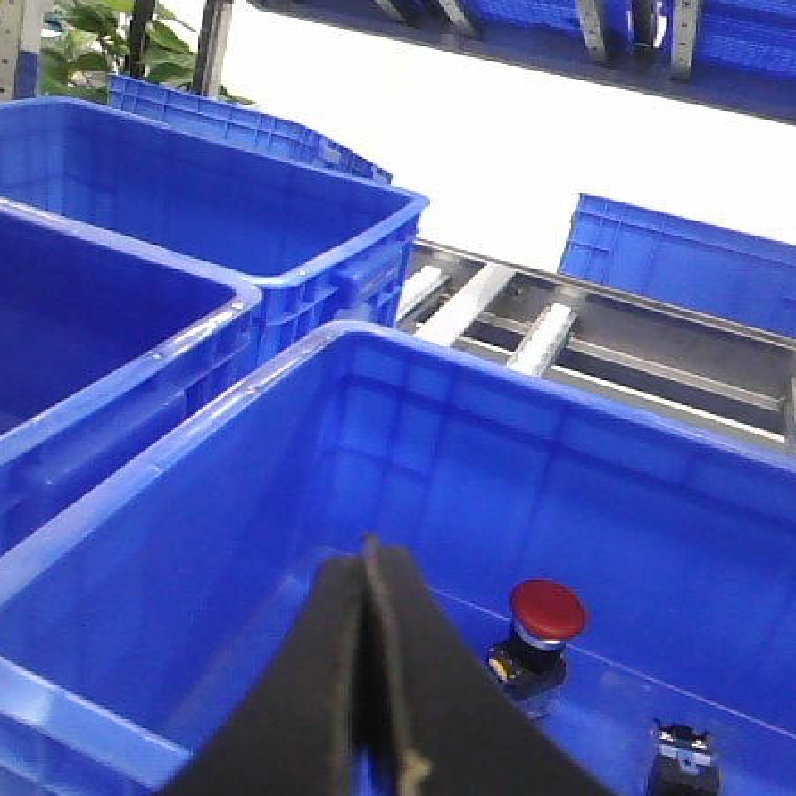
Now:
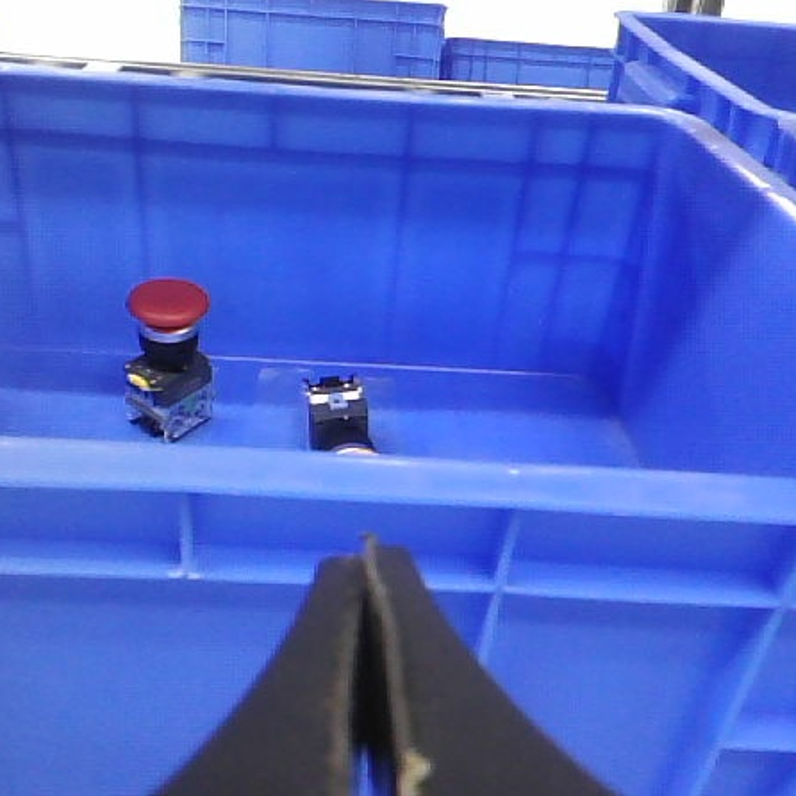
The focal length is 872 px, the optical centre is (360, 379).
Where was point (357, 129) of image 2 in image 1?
[777, 495]
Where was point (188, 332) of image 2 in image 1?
[558, 644]
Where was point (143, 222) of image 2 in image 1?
[536, 508]
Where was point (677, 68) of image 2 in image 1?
out of view
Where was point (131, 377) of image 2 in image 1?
[492, 662]
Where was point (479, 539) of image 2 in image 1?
out of view
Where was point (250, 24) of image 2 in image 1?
[641, 239]
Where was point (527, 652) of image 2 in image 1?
out of view
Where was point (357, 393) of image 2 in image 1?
[710, 759]
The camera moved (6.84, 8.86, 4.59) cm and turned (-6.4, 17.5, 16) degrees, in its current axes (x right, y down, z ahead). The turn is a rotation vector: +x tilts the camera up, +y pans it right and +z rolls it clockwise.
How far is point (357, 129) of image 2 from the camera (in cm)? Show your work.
In image 1: (777, 495)
Lens distortion: small
Without the rotation = (777, 495) rotated by (6.4, -17.5, -16) degrees = (487, 318)
Shift in y = 318 - 129 = 189 px
Pixels from centre = 318 - 379 = -61 px
Depth = (focal length * move down - pixels from centre * move ahead) / shift = (872 * 8.86 - (-61) * 4.59) / 189 = (7725.92 - (-279.99)) / 189 = 8005.91 / 189 = 42.4 cm
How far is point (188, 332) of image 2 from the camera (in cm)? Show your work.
In image 1: (558, 644)
Lens distortion: small
Without the rotation = (558, 644) rotated by (6.4, -17.5, -16) degrees = (338, 510)
Shift in y = 510 - 332 = 178 px
Pixels from centre = 510 - 379 = 131 px
Depth = (focal length * move down - pixels from centre * move ahead) / shift = (872 * 8.86 - 131 * 4.59) / 178 = (7725.92 - 601.29) / 178 = 7124.63 / 178 = 40.0 cm
